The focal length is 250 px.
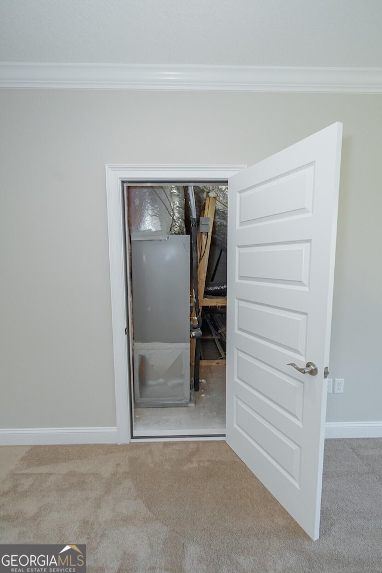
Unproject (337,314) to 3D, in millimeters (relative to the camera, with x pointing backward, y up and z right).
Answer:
(-1795, -205, 1061)

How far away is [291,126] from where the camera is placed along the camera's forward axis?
5.47ft

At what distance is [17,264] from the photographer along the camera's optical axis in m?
1.72

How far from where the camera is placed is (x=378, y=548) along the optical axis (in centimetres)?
118

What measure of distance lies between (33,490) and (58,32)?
258 centimetres

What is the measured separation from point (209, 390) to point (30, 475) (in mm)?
1754

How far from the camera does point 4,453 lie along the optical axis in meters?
1.76

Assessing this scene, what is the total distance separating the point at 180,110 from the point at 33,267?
4.79 feet

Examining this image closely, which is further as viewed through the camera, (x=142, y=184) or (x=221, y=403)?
(x=221, y=403)

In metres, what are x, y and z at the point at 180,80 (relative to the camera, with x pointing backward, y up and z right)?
(-1.59, 1.32, -0.07)

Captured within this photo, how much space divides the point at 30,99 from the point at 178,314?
1.97 metres

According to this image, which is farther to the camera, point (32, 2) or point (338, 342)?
point (338, 342)

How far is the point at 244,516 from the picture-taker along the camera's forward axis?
1.32 m

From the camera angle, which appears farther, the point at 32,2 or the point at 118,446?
the point at 118,446

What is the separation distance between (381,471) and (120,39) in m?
3.05

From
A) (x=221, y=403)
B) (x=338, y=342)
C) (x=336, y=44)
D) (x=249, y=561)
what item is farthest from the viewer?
(x=221, y=403)

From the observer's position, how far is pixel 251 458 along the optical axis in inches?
62.3

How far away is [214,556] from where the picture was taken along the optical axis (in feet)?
3.76

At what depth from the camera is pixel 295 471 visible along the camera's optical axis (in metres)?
1.27

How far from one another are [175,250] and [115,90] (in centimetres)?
128

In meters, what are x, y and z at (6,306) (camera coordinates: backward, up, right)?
(-1.75, -0.14, -1.30)

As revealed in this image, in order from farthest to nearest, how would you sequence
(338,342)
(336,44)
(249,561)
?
(338,342), (336,44), (249,561)

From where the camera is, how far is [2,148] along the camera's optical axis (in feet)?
5.34
